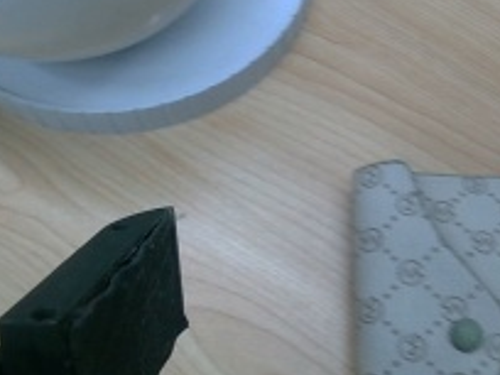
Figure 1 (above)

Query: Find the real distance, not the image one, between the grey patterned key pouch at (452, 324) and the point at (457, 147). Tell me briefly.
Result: Straight line: 8.4 centimetres.
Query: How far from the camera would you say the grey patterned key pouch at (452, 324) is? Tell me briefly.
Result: About 16.0 centimetres.
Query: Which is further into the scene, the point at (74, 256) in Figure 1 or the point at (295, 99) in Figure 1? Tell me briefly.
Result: Farther: the point at (295, 99) in Figure 1
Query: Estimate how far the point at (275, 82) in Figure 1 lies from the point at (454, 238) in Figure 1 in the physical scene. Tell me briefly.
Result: ~10.4 centimetres
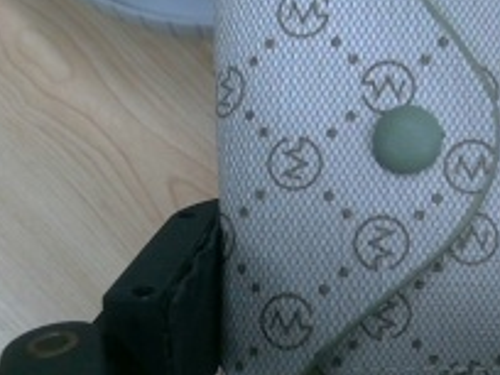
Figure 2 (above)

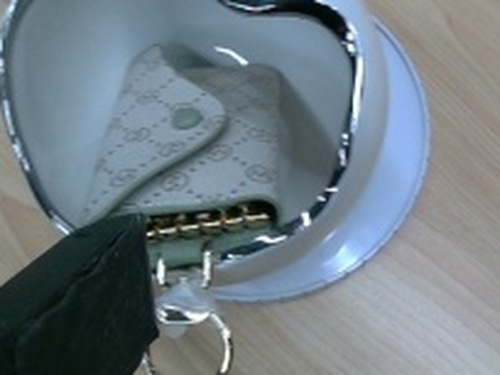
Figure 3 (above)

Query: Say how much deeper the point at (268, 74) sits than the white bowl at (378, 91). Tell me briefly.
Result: The gap is 7.0 centimetres.
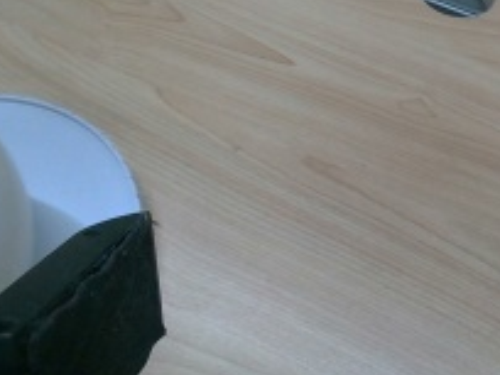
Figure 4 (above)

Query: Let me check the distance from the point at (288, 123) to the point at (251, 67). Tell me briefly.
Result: I'd say 4.3 centimetres.
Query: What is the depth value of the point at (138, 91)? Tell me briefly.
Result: 30.0 centimetres, roughly.
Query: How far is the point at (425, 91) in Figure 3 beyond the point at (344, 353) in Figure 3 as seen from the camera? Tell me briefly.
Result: That's about 3.6 centimetres.
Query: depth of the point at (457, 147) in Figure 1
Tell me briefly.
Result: I'd estimate 21.4 centimetres.
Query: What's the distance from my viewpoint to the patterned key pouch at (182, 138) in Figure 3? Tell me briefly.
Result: It's about 18.8 centimetres away.
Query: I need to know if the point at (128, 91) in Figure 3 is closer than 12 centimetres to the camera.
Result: No
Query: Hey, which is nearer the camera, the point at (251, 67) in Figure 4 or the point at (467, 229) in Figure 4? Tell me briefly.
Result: That would be the point at (467, 229) in Figure 4.
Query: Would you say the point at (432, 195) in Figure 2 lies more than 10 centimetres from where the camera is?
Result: No
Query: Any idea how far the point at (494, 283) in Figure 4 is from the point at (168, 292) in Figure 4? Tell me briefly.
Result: Approximately 14.8 centimetres.
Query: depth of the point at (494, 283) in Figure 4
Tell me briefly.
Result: It's about 23.0 centimetres away.
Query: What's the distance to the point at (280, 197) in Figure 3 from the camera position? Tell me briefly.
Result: It's roughly 17.2 centimetres from the lens.
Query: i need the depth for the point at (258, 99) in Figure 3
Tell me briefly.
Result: Around 21.8 centimetres.
